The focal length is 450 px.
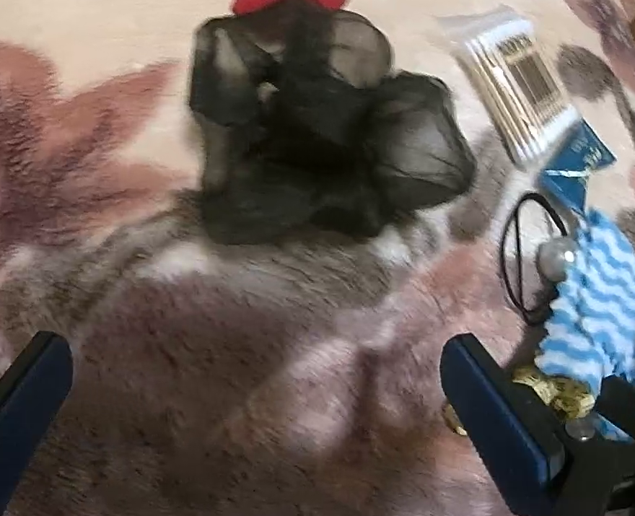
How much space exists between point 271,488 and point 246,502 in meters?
0.011

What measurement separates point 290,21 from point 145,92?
90 millimetres

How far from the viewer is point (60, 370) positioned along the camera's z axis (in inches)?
3.81

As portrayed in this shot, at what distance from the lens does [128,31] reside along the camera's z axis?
197 millimetres

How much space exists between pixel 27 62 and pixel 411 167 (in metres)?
0.193

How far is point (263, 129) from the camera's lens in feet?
0.440

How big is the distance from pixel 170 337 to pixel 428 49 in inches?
7.51

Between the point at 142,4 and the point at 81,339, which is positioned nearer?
the point at 81,339

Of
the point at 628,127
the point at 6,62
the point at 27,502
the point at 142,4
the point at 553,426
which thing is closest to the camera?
the point at 553,426

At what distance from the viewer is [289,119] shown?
0.127 m

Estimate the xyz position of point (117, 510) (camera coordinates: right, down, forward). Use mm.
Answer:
(-70, 97, 135)

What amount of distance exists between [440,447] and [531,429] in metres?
0.117

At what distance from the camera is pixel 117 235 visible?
0.507ft

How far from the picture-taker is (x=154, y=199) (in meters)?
0.163

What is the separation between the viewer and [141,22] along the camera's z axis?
20.0 cm

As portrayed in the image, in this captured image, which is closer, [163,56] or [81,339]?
[81,339]

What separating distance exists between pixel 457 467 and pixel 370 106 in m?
0.156

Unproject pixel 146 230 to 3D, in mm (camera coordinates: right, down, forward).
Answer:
(-63, -10, 157)

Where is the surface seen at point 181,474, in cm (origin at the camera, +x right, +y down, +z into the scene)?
(-4.9, 8.4, 15.1)

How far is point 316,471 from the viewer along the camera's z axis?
167 millimetres

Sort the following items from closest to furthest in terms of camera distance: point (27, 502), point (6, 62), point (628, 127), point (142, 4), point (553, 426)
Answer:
1. point (553, 426)
2. point (27, 502)
3. point (6, 62)
4. point (142, 4)
5. point (628, 127)

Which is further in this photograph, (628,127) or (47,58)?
(628,127)

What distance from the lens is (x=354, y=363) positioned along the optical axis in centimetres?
17.6
